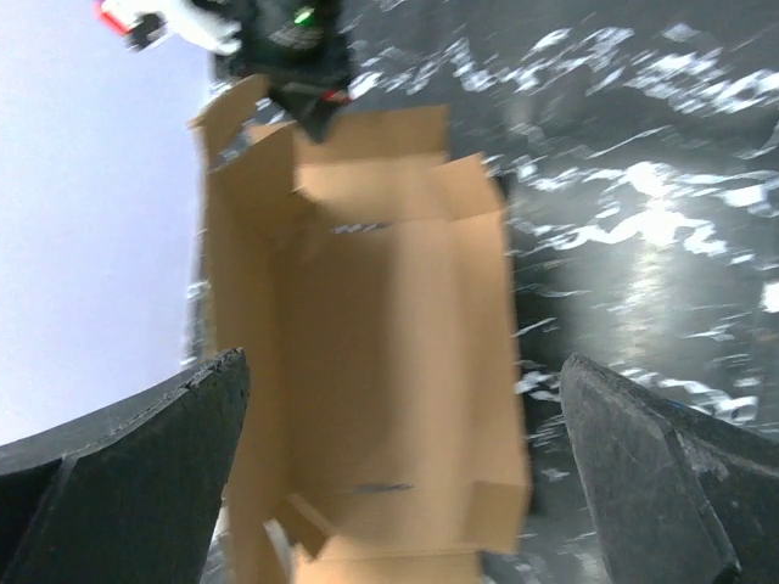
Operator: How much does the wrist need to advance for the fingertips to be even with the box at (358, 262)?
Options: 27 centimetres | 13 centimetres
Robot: 27 centimetres
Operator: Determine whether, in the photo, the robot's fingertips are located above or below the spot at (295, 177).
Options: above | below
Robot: below
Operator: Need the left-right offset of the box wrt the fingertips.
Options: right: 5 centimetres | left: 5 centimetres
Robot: left: 5 centimetres
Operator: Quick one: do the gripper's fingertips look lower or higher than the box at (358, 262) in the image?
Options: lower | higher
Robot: lower
